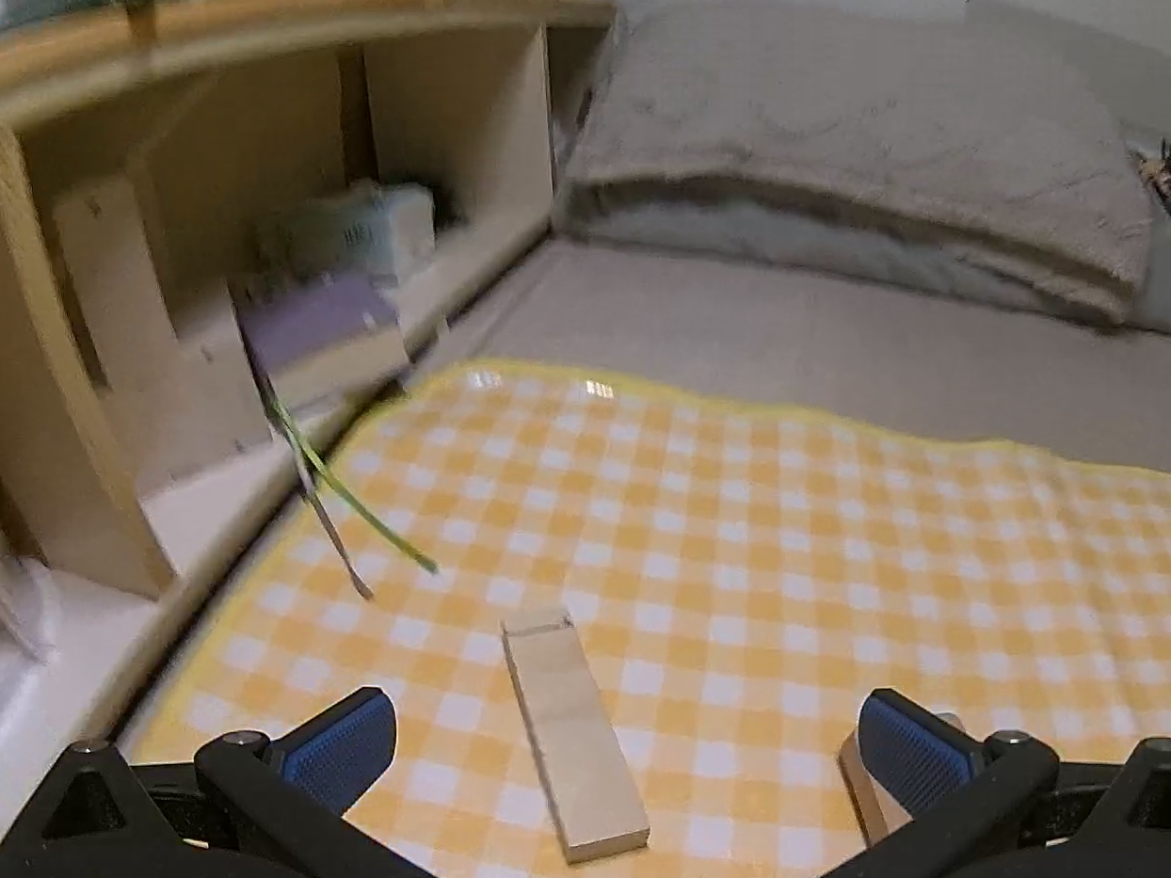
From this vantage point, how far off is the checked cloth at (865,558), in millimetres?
414 mm, roughly.
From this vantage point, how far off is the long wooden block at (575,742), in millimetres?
285 mm, roughly.
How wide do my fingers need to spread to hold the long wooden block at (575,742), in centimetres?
3.5 cm, roughly.
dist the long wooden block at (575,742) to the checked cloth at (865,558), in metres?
About 0.223 m apart.
